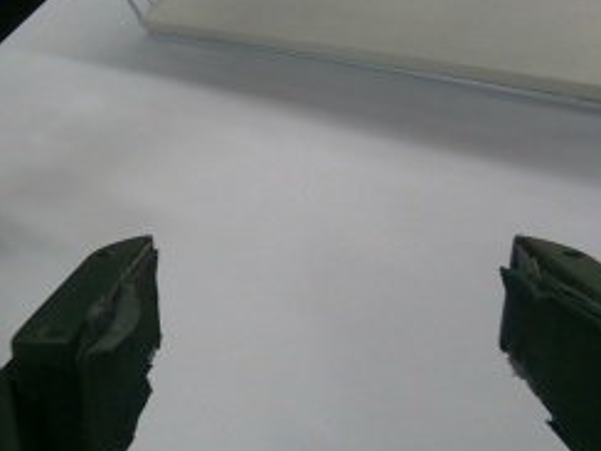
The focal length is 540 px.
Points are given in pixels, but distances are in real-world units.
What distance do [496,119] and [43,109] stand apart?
351 mm

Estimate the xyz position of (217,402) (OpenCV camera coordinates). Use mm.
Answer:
(-38, 82, 245)

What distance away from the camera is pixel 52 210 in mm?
360

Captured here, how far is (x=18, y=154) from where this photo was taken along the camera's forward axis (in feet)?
1.35

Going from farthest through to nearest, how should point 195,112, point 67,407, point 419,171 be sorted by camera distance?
point 195,112, point 419,171, point 67,407

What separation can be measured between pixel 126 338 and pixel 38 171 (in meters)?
0.36

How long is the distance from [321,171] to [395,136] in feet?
0.15

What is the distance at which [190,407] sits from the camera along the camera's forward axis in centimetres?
24.8

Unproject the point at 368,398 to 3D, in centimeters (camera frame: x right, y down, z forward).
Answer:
(2.8, 7.3, 22.5)

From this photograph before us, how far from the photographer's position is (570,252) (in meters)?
0.10

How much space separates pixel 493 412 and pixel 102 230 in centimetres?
24.7

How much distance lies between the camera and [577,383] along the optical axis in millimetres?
81

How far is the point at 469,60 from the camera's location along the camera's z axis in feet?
0.97

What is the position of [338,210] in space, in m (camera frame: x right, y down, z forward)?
(0.020, -0.008, 0.286)

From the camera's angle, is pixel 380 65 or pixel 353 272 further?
pixel 380 65

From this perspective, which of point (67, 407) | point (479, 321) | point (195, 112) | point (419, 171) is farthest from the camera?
point (195, 112)

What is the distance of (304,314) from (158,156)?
0.541ft

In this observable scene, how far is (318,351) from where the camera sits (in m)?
0.24

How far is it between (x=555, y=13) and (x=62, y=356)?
313 mm

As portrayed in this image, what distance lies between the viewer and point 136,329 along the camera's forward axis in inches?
3.40

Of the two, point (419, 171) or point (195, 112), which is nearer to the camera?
point (419, 171)

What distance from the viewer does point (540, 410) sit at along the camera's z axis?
20.2cm

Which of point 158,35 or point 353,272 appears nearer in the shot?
point 353,272
